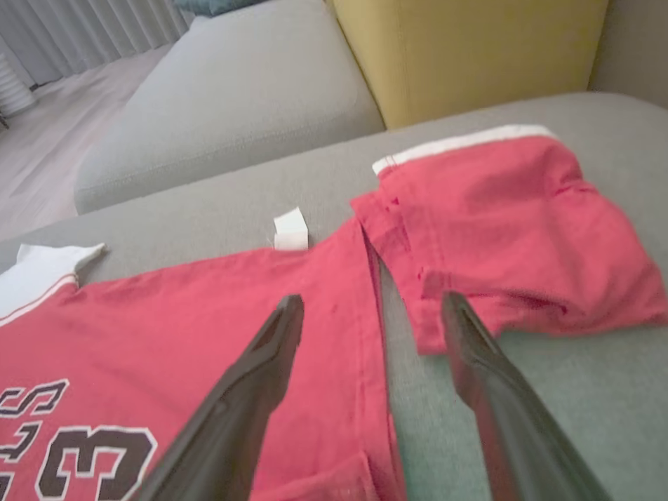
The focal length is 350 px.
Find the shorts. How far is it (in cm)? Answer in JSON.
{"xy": [520, 227], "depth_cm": 20.1}
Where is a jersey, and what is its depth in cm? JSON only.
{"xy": [198, 333], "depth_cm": 23.8}
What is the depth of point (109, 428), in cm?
20.8
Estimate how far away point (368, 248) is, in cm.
24.9
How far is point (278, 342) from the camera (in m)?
0.09
